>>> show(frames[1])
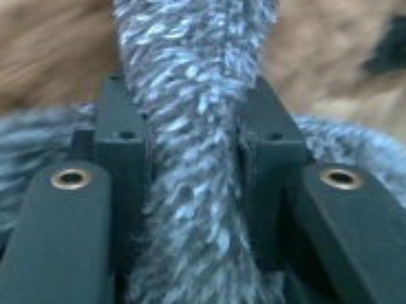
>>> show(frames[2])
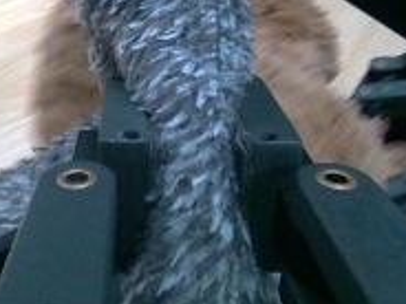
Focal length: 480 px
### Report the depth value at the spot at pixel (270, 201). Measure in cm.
8.7 cm

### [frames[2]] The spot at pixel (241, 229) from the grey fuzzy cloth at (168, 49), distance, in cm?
3.8 cm

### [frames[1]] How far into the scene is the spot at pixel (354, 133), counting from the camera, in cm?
11.2 cm

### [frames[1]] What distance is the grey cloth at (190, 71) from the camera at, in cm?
9.3 cm

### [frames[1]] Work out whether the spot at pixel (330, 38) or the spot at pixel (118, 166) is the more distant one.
The spot at pixel (330, 38)

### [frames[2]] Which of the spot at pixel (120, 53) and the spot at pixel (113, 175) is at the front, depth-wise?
The spot at pixel (113, 175)

